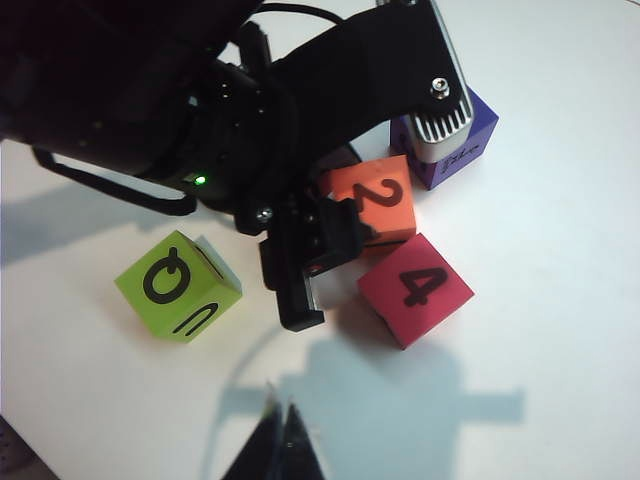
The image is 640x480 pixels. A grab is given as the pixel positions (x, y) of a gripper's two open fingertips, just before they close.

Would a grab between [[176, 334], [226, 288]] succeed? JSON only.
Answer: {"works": false, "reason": "too_narrow"}

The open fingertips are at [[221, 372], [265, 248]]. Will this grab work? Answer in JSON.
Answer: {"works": false, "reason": "slips"}

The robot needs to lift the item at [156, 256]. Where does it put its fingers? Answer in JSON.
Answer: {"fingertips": [[143, 326], [226, 255]]}

